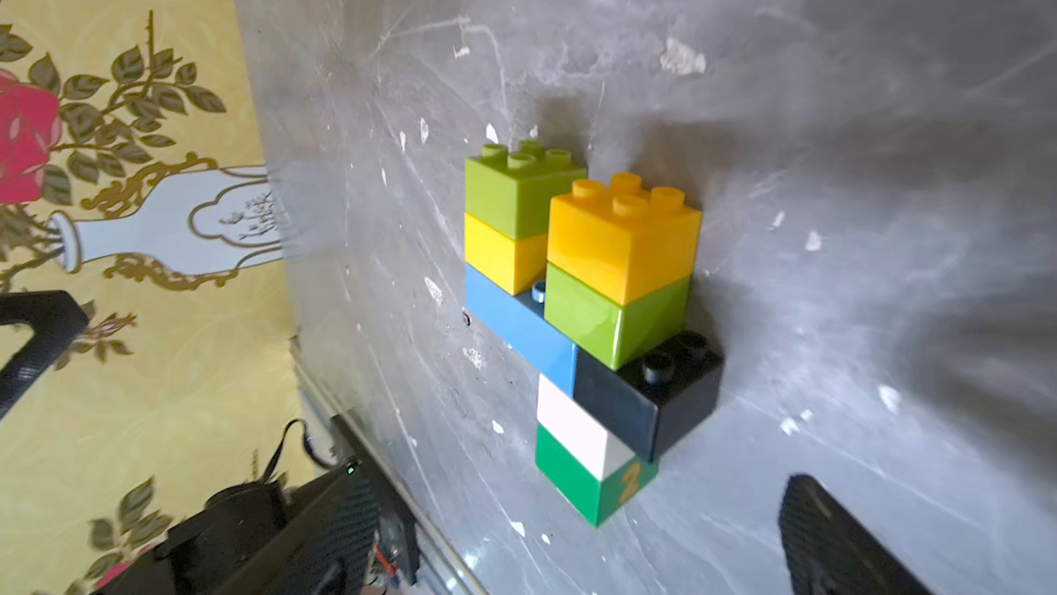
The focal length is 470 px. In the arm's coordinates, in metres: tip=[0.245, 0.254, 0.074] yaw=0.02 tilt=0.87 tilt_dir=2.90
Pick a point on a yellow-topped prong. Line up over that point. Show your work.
Yellow-topped prong: at (624, 231)
Going straight down, the gripper lands at: (753, 369)
Gap right in the image ≈ -0.019 m
Gap up in the image ≈ 0.041 m
Image right, in the arm's axes = (cos(yaw), sin(yaw)) = (cos(0.02), sin(0.02)) = (1.000, 0.020)
Image up, in the arm's axes = (-sin(yaw), cos(yaw)) = (-0.020, 1.000)
Move = gap right × image right + gap up × image up = -0.019 × (1.000, 0.020) + 0.041 × (-0.020, 1.000) = (-0.020, 0.041) m
Target = tip + move = (0.245, 0.254) + (-0.020, 0.041) = (0.225, 0.295) m
Distance to move = √((-0.020)² + 0.041²) = 0.046 m
Lined up already (within 0.02 m)? 0.046 ≥ 0.02, so no
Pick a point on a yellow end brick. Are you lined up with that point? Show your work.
Yellow end brick: at (511, 260)
Going straight down, the gripper lands at: (753, 369)
Gap right in the image ≈ -0.068 m
Gap up in the image ≈ 0.022 m
Image right, in the arm's axes = (cos(yaw), sin(yaw)) = (cos(0.02), sin(0.02)) = (1.000, 0.020)
Image up, in the arm's axes = (-sin(yaw), cos(yaw)) = (-0.020, 1.000)
Move = gap right × image right + gap up × image up = -0.068 × (1.000, 0.020) + 0.022 × (-0.020, 1.000) = (-0.068, 0.021) m
Target = tip + move = (0.245, 0.254) + (-0.068, 0.021) = (0.177, 0.275) m
Distance to move = √((-0.068)² + 0.021²) = 0.071 m
Lined up (within 0.02 m)? 0.071 ≥ 0.02, so no
